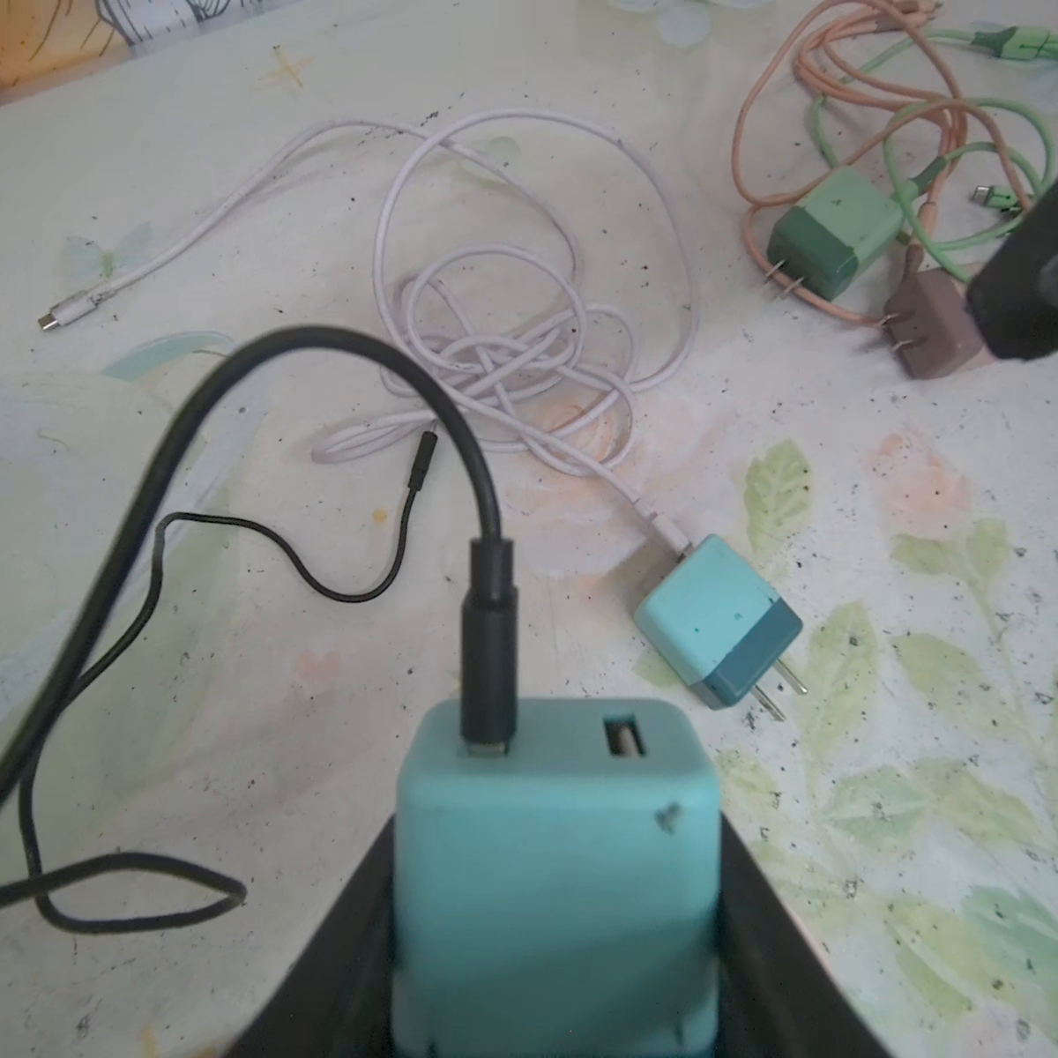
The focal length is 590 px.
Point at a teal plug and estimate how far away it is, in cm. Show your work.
Location: (716, 619)
Edge pixels: (687, 684), (777, 593)
Size in pixels = √((777 - 687)² + (684 - 593)²) = 128 px
Actual size ≈ 4.4 cm
Depth = focal length × actual size / size in pixels = 590 × 4.4 / 128 = 20.3 cm
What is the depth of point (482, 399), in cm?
25.0
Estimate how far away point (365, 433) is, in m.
0.256
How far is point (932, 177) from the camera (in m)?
0.283
